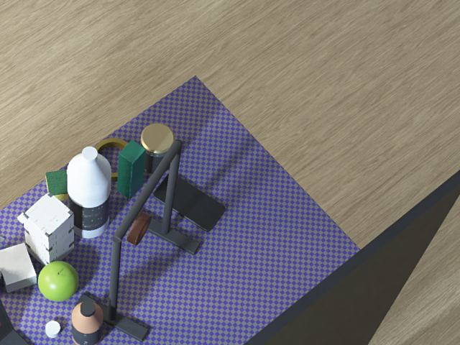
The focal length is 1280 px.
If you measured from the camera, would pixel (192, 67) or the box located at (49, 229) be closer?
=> the box located at (49, 229)
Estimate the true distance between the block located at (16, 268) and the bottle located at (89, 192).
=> approx. 0.25m
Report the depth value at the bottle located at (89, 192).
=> approx. 2.54m
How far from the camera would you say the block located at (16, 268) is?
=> approx. 2.65m
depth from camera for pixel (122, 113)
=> approx. 3.77m
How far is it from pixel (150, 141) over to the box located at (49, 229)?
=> approx. 0.33m
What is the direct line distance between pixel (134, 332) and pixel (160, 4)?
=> approx. 1.56m
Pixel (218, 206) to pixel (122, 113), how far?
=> approx. 1.04m
